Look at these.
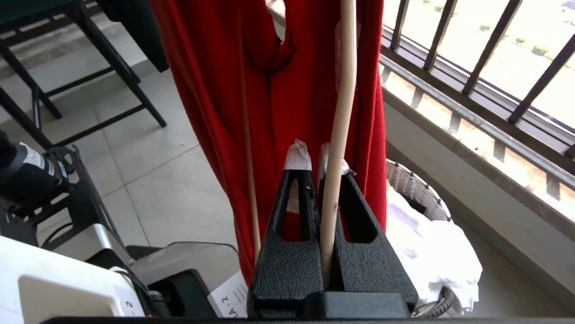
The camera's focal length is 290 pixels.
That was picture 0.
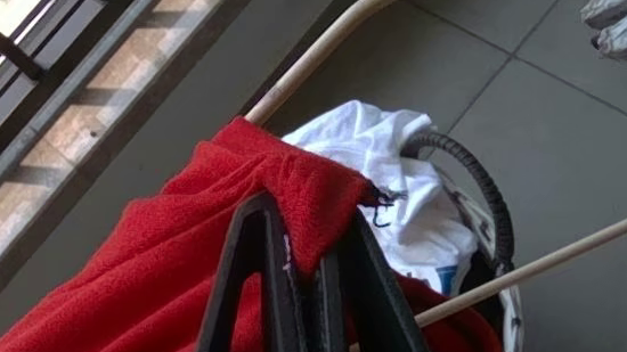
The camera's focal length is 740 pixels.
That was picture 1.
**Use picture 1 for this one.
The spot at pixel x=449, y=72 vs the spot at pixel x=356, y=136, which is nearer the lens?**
The spot at pixel x=356, y=136

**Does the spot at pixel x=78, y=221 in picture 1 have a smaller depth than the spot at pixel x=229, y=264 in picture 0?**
No

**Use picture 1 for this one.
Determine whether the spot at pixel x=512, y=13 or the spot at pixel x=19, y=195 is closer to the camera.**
The spot at pixel x=19, y=195

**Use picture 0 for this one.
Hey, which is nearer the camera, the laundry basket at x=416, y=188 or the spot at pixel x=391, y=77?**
The laundry basket at x=416, y=188

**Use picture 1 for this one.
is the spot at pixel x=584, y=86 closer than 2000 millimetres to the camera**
Yes

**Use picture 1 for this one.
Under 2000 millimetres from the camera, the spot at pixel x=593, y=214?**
Yes

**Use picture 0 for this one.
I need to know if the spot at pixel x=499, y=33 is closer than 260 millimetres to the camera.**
No

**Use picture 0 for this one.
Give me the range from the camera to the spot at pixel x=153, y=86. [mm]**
1477 millimetres

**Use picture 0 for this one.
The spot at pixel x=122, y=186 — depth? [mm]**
1142 millimetres

